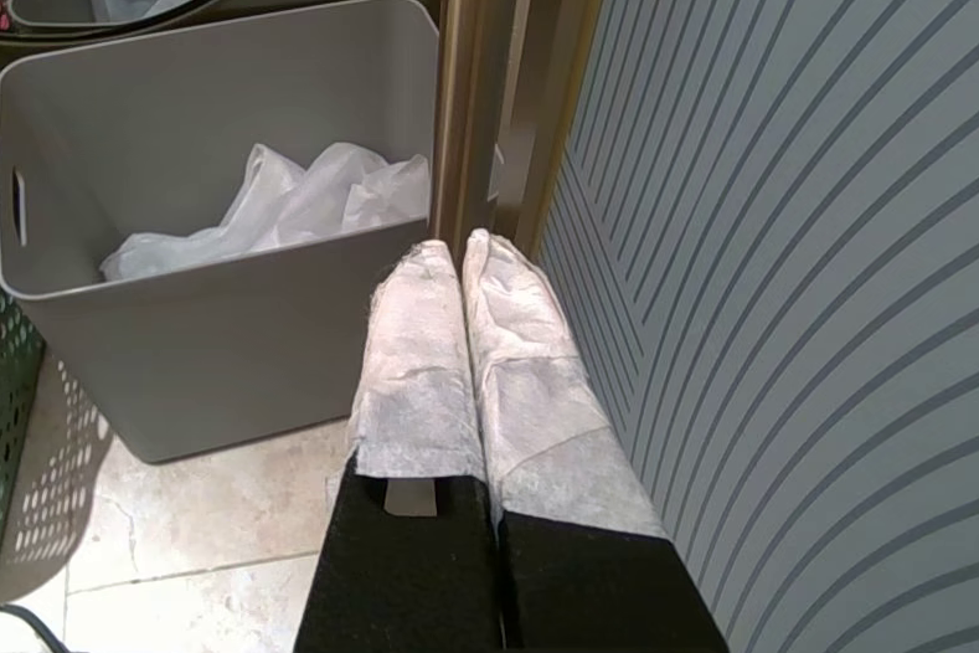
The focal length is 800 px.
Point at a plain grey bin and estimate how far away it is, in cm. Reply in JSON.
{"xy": [215, 344], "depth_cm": 61.6}
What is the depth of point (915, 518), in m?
0.189
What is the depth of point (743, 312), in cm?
25.6
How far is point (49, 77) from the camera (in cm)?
67.1
